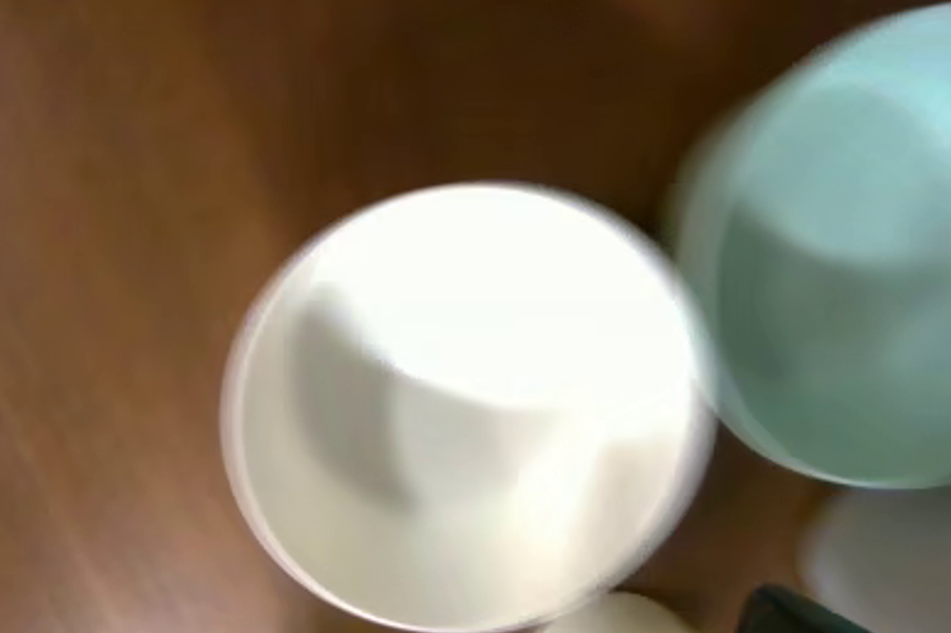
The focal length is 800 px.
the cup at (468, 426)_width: 127 millimetres
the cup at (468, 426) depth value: 252 millimetres
